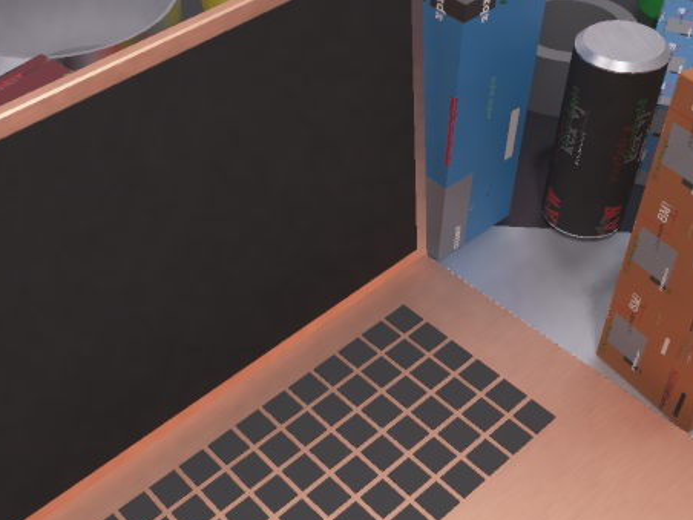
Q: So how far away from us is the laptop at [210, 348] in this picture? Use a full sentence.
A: From the viewpoint of this photo, the laptop at [210, 348] is 50.0 cm away.
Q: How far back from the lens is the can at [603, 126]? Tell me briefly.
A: The depth at the can at [603, 126] is 56.9 cm.
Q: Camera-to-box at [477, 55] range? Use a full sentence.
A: The distance from the camera to the box at [477, 55] comes out to 52.2 cm.
